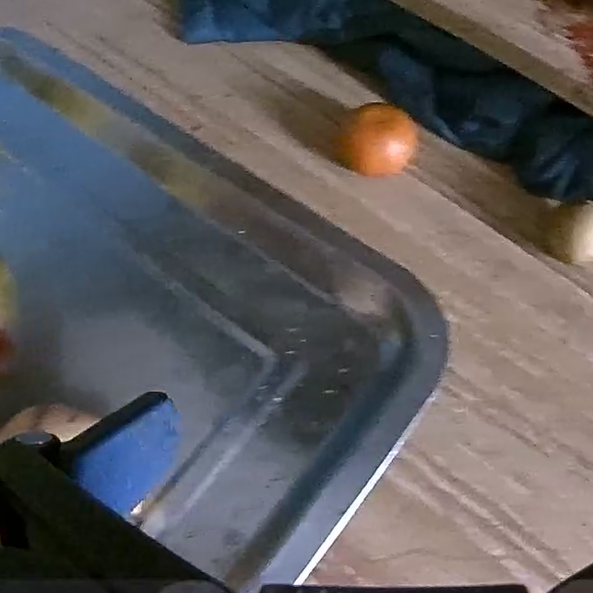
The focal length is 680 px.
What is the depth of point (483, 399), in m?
0.24
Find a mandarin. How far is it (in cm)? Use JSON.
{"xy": [379, 139], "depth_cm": 27.2}
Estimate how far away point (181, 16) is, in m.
0.33
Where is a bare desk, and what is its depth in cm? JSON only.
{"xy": [523, 431], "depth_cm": 23.0}
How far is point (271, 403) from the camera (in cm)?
22.6
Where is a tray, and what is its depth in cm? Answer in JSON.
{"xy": [295, 340], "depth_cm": 24.1}
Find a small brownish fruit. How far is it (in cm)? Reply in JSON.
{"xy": [579, 232], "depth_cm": 25.7}
